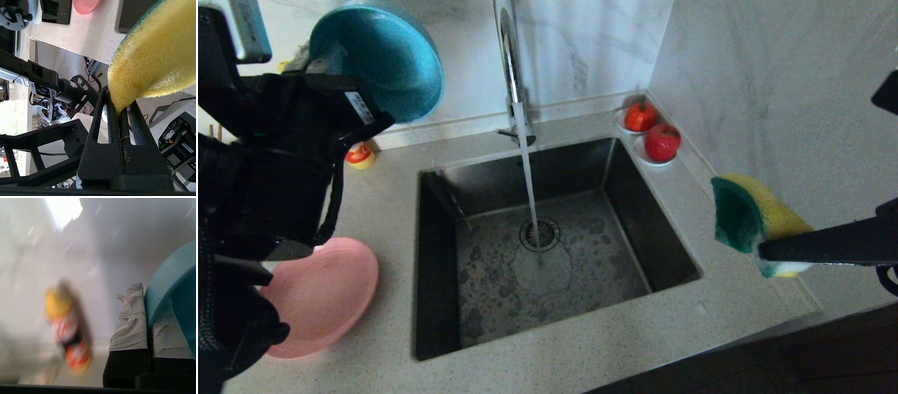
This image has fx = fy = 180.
Q: Camera distance of the surface at column 83, row 329, in cm? Return JSON.
A: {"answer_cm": 53.4}
Q: the depth at the surface at column 55, row 207, in cm? Return JSON.
A: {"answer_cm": 39.6}
Q: Could you figure out which of the surface at column 38, row 241 and the surface at column 19, row 344 is farther away? Return JSON.
A: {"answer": "surface at column 19, row 344"}
Q: What distance separates the surface at column 96, row 371 from the surface at column 55, row 207, in cm? Return JSON.
A: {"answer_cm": 43.2}
Q: depth from camera for the surface at column 87, row 265
Measure in cm. Return JSON.
A: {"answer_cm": 45.0}
